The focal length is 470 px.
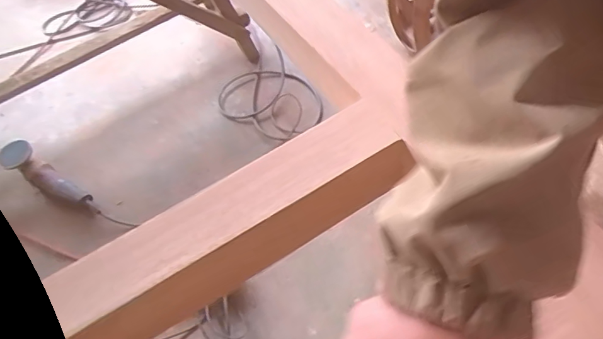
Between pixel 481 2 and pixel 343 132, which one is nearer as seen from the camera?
pixel 481 2

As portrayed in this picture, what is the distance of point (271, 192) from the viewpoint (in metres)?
0.479

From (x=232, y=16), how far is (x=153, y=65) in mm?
368

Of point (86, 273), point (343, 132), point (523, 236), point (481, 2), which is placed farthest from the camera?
point (343, 132)

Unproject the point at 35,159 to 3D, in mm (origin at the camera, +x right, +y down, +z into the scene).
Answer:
(-722, -27, 1303)

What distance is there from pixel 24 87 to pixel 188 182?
1.743 ft

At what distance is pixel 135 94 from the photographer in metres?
1.458

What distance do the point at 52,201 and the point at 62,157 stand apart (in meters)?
0.135

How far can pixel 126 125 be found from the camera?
1.403m

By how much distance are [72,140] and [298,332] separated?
85.6cm

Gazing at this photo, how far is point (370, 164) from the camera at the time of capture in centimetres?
49.0

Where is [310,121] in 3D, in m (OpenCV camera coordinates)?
(0.027, -0.135, 1.336)

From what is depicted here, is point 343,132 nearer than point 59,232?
Yes

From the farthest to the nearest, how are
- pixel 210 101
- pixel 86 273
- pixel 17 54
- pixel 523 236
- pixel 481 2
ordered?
pixel 17 54
pixel 210 101
pixel 86 273
pixel 481 2
pixel 523 236

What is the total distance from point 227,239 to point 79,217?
0.957m

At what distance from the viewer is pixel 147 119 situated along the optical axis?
4.639 feet

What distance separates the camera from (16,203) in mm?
1282

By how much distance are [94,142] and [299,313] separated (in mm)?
788

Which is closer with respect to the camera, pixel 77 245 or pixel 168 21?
pixel 77 245

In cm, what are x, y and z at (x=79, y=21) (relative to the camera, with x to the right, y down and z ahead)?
(-80.9, -53.8, 172.6)

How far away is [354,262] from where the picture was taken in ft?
3.527

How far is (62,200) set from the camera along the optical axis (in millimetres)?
1274

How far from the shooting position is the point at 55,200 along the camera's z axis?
127.7 centimetres
